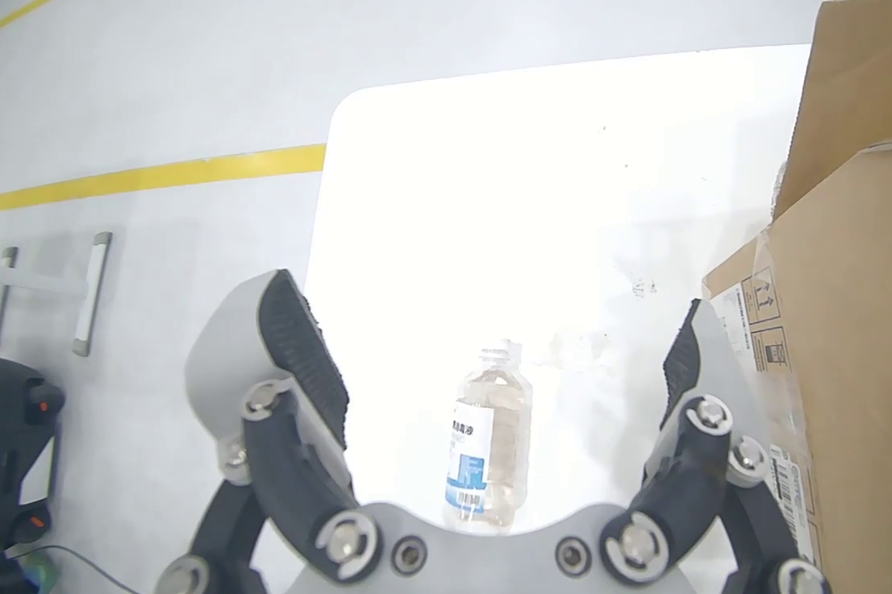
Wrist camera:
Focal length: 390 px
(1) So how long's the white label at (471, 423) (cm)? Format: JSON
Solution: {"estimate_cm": 9.1}
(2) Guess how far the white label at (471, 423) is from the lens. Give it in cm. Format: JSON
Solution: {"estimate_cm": 35.2}
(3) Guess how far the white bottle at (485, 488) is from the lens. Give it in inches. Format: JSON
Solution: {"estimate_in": 13.3}
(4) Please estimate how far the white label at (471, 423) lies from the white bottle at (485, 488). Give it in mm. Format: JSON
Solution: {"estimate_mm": 57}
